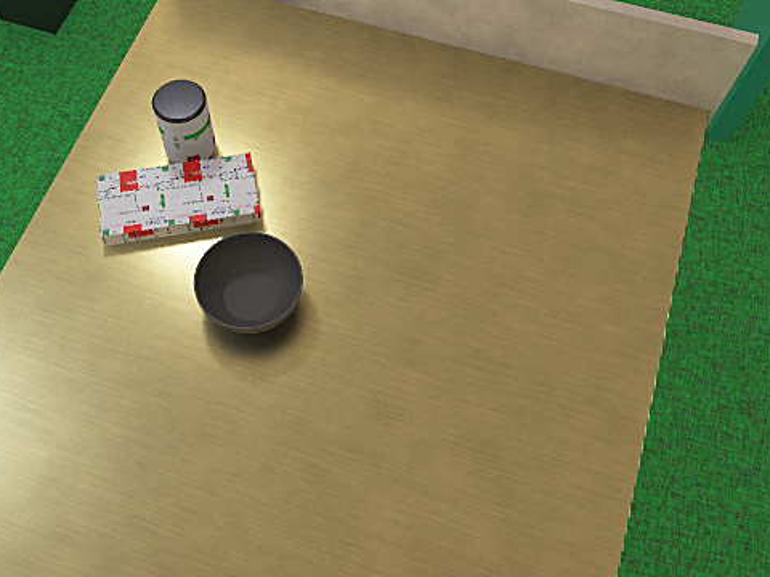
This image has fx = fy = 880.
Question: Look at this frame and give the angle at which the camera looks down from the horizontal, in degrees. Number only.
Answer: 64

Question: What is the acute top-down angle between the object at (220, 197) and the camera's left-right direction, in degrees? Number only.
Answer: 12

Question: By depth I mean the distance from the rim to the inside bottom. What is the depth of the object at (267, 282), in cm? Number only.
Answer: 4.8

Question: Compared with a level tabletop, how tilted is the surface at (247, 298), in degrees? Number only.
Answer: 0

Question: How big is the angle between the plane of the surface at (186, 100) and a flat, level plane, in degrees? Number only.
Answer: 0

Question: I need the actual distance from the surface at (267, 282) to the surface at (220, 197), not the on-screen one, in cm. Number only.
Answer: 13.9

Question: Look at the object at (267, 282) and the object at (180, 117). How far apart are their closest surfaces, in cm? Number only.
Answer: 15.6

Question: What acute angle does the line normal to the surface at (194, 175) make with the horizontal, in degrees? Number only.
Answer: 90

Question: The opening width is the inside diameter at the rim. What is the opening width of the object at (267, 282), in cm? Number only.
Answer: 13.5

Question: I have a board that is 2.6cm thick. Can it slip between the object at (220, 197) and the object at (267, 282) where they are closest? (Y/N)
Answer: Y

